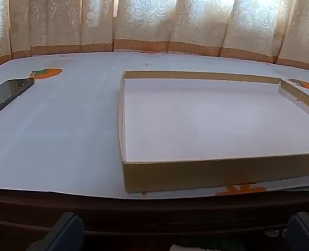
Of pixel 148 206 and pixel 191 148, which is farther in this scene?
pixel 191 148

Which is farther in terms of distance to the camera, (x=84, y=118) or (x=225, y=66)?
(x=225, y=66)

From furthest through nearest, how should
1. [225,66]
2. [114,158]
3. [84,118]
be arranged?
[225,66] > [84,118] > [114,158]

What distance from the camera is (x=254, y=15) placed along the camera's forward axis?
603 mm

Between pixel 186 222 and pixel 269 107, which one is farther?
pixel 269 107

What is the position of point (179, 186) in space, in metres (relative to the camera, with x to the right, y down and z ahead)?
(0.019, 0.047, 0.187)

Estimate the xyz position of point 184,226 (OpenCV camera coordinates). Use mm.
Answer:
(24, 83, 190)

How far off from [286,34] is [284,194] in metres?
0.617

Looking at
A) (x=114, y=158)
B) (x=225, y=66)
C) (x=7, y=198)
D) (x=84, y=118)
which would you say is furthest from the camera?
(x=225, y=66)

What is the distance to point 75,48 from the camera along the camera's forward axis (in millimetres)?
663

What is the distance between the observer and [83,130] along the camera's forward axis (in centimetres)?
27.2

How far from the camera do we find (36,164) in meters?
0.212

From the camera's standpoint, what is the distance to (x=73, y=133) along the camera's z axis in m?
0.266

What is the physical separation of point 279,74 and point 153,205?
0.534 meters

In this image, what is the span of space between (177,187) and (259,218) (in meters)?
0.080

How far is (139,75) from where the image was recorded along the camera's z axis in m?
0.398

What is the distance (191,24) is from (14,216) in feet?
1.994

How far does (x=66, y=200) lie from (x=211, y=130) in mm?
177

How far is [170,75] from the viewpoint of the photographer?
1.328 ft

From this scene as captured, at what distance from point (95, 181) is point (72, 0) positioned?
1.893 feet

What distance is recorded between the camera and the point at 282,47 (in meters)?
0.648

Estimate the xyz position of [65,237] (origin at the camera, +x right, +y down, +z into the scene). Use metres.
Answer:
(-0.036, 0.042, 0.084)

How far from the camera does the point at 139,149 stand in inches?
9.40
